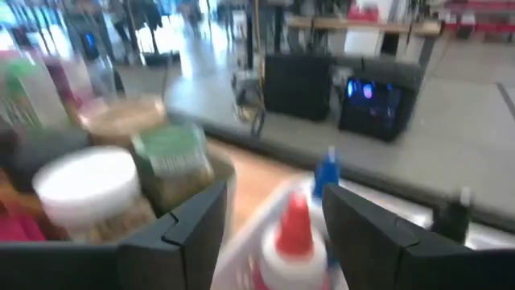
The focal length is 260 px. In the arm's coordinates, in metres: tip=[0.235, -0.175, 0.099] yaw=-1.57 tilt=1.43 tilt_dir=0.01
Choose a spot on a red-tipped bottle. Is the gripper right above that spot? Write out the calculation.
Red-tipped bottle: pixel (293, 234)
Going straight down, the gripper lands at: (279, 222)
Error right in the picture ≈ 0.004 m
Error up in the picture ≈ -0.015 m
Picture right, in the arm's axes = (cos(yaw), sin(yaw)) = (cos(-1.57), sin(-1.57)) = (0.001, -1.000)
Picture up, in the arm's axes = (-sin(yaw), cos(yaw)) = (1.000, 0.001)
Move = error right · picture right + error up · picture up = 0.004 · (0.001, -1.000) + (-0.015) · (1.000, 0.001) = (-0.015, -0.004) m
Target = tip + move = (0.235, -0.175) + (-0.015, -0.004) = (0.220, -0.179) m
Distance to move = √((-0.015)² + (-0.004)²) = 0.016 m
Lined up (within 0.02 m)? 0.016 < 0.02, so yes
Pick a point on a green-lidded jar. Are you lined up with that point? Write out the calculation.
Green-lidded jar: pixel (169, 157)
Going straight down, the gripper lands at: (279, 222)
Error right in the picture ≈ -0.060 m
Error up in the picture ≈ 0.041 m
Picture right, in the arm's axes = (cos(yaw), sin(yaw)) = (cos(-1.57), sin(-1.57)) = (0.001, -1.000)
Picture up, in the arm's axes = (-sin(yaw), cos(yaw)) = (1.000, 0.001)
Move = error right · picture right + error up · picture up = -0.060 · (0.001, -1.000) + 0.041 · (1.000, 0.001) = (0.041, 0.060) m
Target = tip + move = (0.235, -0.175) + (0.041, 0.060) = (0.276, -0.115) m
Distance to move = √(0.041² + 0.060²) = 0.073 m
Lined up (within 0.02 m)? 0.073 ≥ 0.02, so no
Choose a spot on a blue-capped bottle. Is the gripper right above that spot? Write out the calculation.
Blue-capped bottle: pixel (327, 171)
Going straight down, the gripper lands at: (279, 222)
Error right in the picture ≈ 0.024 m
Error up in the picture ≈ 0.020 m
Picture right, in the arm's axes = (cos(yaw), sin(yaw)) = (cos(-1.57), sin(-1.57)) = (0.001, -1.000)
Picture up, in the arm's axes = (-sin(yaw), cos(yaw)) = (1.000, 0.001)
Move = error right · picture right + error up · picture up = 0.024 · (0.001, -1.000) + 0.020 · (1.000, 0.001) = (0.020, -0.024) m
Target = tip + move = (0.235, -0.175) + (0.020, -0.024) = (0.255, -0.199) m
Distance to move = √(0.020² + (-0.024)²) = 0.031 m
Lined up (within 0.02 m)? 0.031 ≥ 0.02, so no
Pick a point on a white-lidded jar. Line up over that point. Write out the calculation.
White-lidded jar: pixel (88, 193)
Going straight down, the gripper lands at: (279, 222)
Error right in the picture ≈ -0.087 m
Error up in the picture ≈ 0.006 m
Picture right, in the arm's axes = (cos(yaw), sin(yaw)) = (cos(-1.57), sin(-1.57)) = (0.001, -1.000)
Picture up, in the arm's axes = (-sin(yaw), cos(yaw)) = (1.000, 0.001)
Move = error right · picture right + error up · picture up = -0.087 · (0.001, -1.000) + 0.006 · (1.000, 0.001) = (0.006, 0.087) m
Target = tip + move = (0.235, -0.175) + (0.006, 0.087) = (0.241, -0.088) m
Distance to move = √(0.006² + 0.087²) = 0.087 m
Already lined up (within 0.02 m)? 0.087 ≥ 0.02, so no
